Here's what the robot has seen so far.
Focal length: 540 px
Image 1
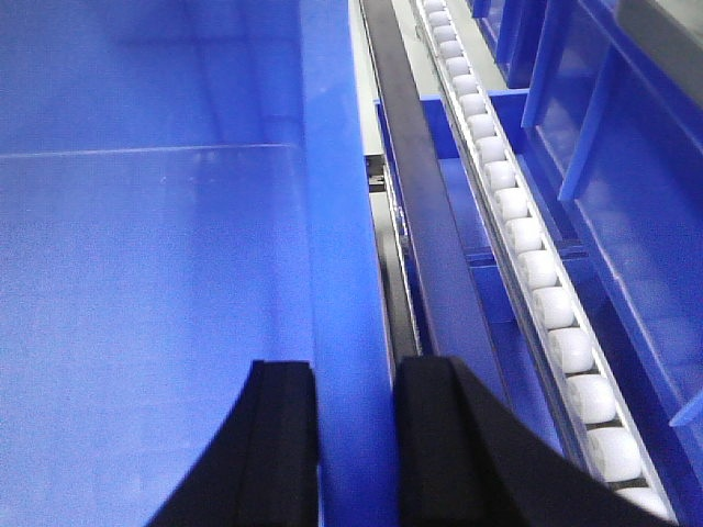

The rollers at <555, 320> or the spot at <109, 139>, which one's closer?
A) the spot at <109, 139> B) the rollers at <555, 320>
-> A) the spot at <109, 139>
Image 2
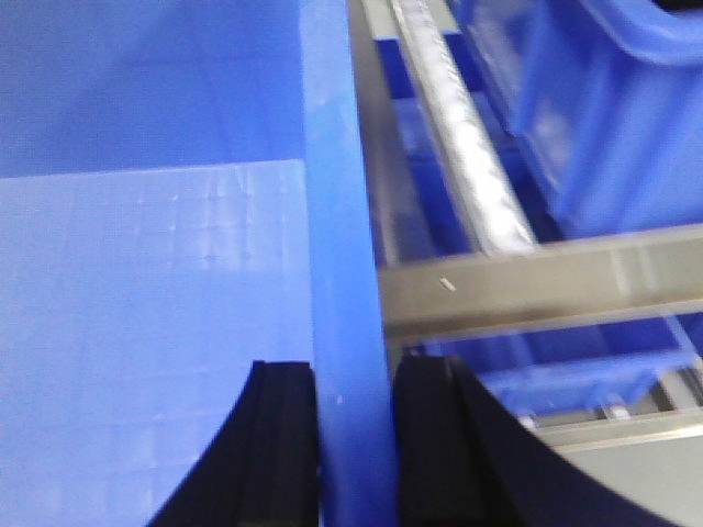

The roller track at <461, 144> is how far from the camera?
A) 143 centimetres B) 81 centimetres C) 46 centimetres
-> C) 46 centimetres
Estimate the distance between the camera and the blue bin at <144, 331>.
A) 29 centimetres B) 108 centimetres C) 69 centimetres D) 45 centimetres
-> A) 29 centimetres
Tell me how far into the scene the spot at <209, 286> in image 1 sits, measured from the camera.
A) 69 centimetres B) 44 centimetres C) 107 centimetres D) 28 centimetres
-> D) 28 centimetres
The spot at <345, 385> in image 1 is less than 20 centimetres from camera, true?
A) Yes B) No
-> A) Yes
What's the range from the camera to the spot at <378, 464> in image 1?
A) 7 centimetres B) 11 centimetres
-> B) 11 centimetres
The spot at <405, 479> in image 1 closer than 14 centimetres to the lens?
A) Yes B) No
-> A) Yes
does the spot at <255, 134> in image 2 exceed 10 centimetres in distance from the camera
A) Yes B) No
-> A) Yes
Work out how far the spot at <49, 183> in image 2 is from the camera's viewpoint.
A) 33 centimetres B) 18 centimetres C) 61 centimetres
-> A) 33 centimetres
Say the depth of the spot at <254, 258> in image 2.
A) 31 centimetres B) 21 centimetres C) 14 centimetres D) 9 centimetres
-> A) 31 centimetres
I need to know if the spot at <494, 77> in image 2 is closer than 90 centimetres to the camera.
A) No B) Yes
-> B) Yes
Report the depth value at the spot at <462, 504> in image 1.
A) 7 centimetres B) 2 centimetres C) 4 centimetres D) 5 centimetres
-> A) 7 centimetres
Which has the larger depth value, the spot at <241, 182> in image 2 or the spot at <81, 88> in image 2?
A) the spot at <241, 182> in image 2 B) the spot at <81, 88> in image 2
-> A) the spot at <241, 182> in image 2
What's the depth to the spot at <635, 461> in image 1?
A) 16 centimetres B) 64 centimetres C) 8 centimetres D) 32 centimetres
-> D) 32 centimetres
